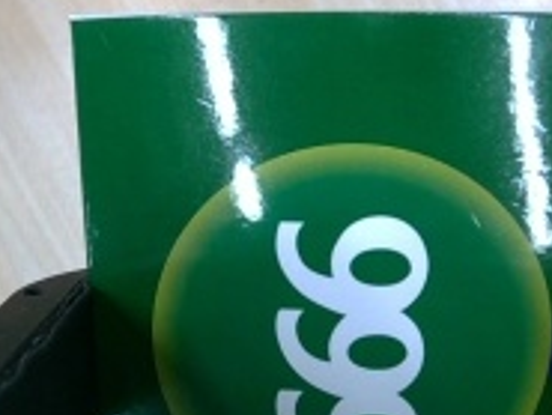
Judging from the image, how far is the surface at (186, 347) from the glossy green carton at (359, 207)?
around 30 mm
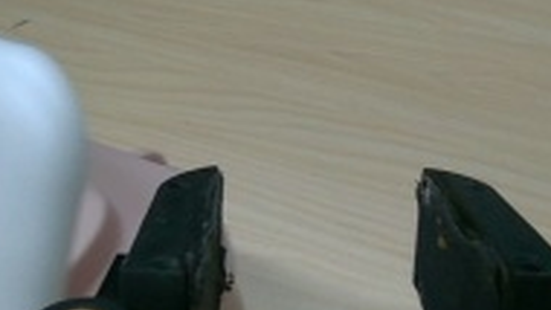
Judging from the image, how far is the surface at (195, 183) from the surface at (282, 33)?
around 377 mm
